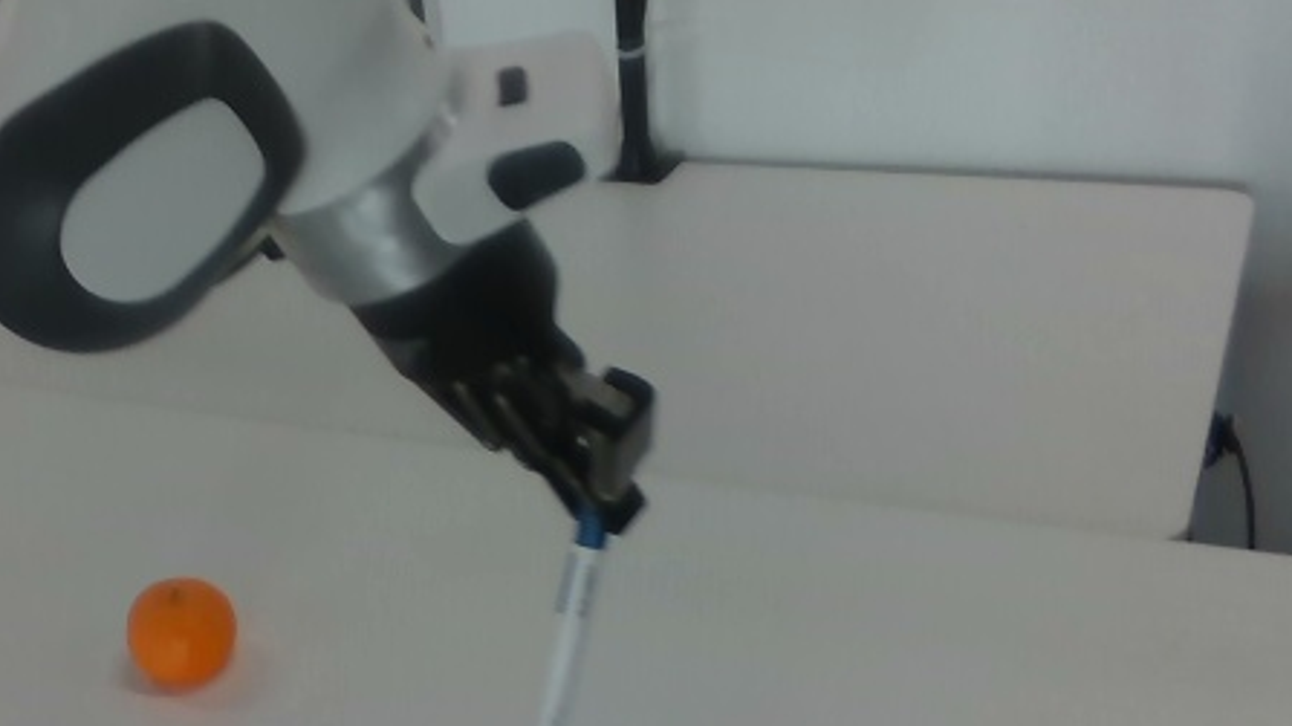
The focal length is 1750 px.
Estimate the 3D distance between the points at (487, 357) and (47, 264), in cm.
18.6
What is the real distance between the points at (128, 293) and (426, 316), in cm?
13.3
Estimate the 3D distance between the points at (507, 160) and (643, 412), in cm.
12.6
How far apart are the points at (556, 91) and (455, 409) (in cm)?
18.4
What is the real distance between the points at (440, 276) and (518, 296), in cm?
3.1
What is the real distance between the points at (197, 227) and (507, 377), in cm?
17.9
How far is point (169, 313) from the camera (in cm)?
55.7
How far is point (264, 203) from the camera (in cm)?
55.7
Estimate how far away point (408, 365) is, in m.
0.662
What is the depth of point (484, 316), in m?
0.638
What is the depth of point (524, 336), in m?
0.651
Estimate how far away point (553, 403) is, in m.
0.674
